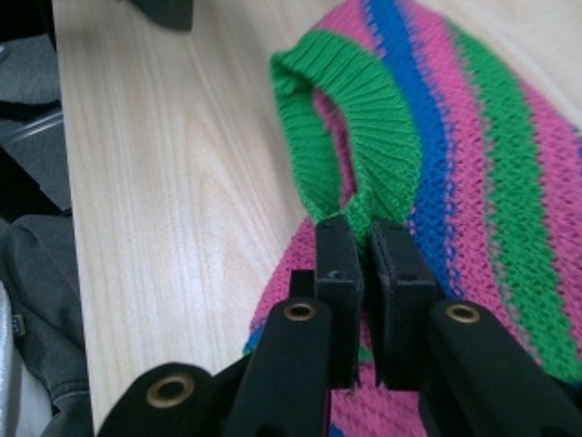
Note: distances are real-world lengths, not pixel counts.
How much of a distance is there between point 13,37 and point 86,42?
1083 millimetres

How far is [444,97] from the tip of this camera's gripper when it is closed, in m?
0.055

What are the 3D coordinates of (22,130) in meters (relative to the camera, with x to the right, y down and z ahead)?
(-0.757, -0.250, 1.167)

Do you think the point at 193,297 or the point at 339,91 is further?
the point at 193,297

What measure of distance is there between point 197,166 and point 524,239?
14.7 centimetres

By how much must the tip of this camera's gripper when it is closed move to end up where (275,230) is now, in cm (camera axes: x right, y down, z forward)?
(-2.3, -0.1, 5.8)

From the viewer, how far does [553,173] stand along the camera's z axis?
9.7cm

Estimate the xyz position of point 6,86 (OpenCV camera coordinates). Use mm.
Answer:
(-861, -401, 1253)

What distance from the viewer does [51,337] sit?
0.842 ft

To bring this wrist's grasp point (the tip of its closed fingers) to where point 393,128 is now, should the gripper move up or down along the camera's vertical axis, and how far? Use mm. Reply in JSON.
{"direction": "up", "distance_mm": 34}

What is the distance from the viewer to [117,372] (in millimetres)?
161

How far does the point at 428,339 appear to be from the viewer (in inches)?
2.54

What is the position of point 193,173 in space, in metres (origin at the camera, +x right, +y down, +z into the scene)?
(-0.046, -0.021, 0.193)

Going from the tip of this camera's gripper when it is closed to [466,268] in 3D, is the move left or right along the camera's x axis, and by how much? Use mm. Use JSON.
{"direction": "right", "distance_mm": 27}

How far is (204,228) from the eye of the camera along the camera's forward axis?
0.586ft

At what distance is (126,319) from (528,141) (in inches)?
6.35

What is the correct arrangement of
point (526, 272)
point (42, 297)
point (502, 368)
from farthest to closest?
point (42, 297) → point (526, 272) → point (502, 368)

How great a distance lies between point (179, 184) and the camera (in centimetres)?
19.3

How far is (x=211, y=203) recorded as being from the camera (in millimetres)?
183

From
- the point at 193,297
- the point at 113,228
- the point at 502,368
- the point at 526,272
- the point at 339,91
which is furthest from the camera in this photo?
the point at 113,228

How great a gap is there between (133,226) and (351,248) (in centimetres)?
13.4

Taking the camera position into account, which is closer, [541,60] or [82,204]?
[541,60]

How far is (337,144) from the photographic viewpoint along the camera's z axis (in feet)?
0.474

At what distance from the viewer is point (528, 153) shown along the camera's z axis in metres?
0.102

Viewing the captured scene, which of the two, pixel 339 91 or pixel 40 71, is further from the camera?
pixel 40 71

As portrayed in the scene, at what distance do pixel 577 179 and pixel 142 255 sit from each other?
16.4 cm
